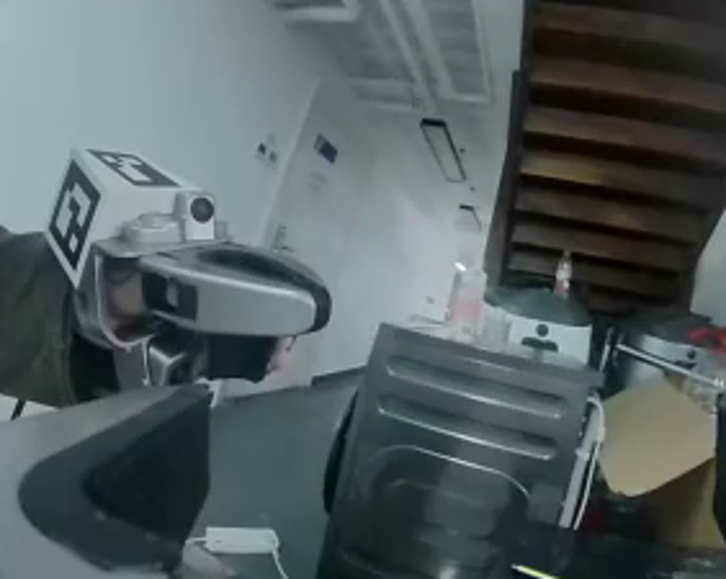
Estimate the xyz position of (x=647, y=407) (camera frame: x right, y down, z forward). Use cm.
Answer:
(69.7, 33.6, 82.6)

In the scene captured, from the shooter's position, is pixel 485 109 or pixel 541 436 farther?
pixel 485 109

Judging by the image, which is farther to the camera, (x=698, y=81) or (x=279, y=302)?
(x=698, y=81)

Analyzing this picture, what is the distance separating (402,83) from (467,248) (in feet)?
8.08

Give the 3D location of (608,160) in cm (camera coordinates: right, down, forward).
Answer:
(136.8, -68.9, 180.2)

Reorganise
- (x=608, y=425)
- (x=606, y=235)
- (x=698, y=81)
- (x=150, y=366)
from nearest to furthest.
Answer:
(x=150, y=366)
(x=608, y=425)
(x=698, y=81)
(x=606, y=235)

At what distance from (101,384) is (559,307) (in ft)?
5.22

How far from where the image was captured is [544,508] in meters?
0.77

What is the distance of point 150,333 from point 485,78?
2426 millimetres

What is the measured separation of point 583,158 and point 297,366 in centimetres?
247.7

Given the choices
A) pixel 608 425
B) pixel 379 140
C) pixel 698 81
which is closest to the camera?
pixel 608 425

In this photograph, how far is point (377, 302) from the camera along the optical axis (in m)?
4.00

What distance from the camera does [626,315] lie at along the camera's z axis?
5.233 ft

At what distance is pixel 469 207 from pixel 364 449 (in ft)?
12.46

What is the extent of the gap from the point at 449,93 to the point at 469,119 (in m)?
0.59

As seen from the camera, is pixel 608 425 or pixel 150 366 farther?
pixel 608 425

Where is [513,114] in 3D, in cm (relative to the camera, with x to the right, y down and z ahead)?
(80.7, -94.7, 185.5)

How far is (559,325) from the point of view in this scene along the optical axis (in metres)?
1.46

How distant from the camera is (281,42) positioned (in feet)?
6.36

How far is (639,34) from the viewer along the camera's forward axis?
3.808 feet

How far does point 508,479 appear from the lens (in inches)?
31.55

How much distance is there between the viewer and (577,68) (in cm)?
146.7

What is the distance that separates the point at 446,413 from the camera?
2.835 feet
